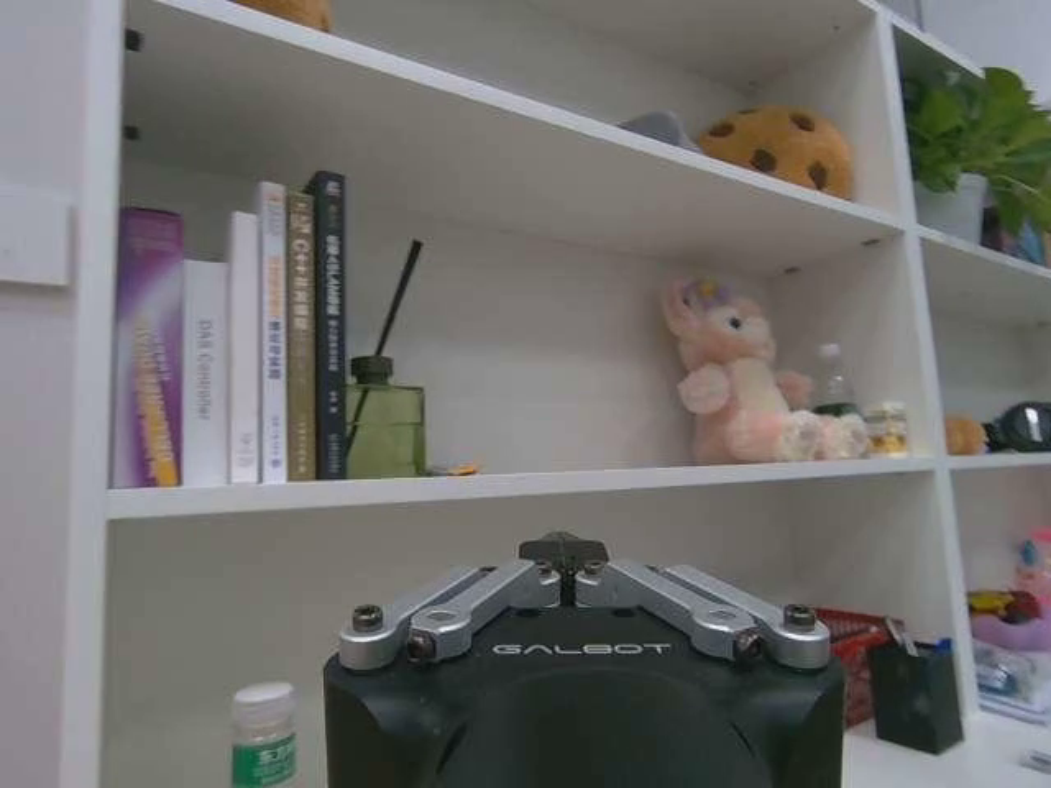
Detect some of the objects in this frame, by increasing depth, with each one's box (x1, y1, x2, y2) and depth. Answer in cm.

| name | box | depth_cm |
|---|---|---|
| clear plastic bottle | [232, 683, 297, 788] | 42.5 |
| book | [112, 208, 184, 488] | 46.5 |
| book | [181, 261, 230, 488] | 46.8 |
| book | [228, 212, 261, 483] | 49.5 |
| book | [286, 192, 317, 481] | 51.0 |
| book | [258, 182, 287, 483] | 51.2 |
| book | [305, 171, 347, 479] | 53.6 |
| green glass bottle | [347, 356, 425, 479] | 60.4 |
| black pen holder | [867, 644, 962, 754] | 76.3 |
| pink plush toy | [663, 281, 867, 465] | 82.4 |
| small glass jar | [864, 401, 910, 458] | 90.3 |
| red box | [816, 607, 890, 727] | 95.3 |
| yellow spotted plush toy | [698, 107, 854, 199] | 96.2 |
| clear plastic bottle | [813, 343, 859, 417] | 96.5 |
| green potted plant | [903, 69, 1051, 243] | 103.4 |

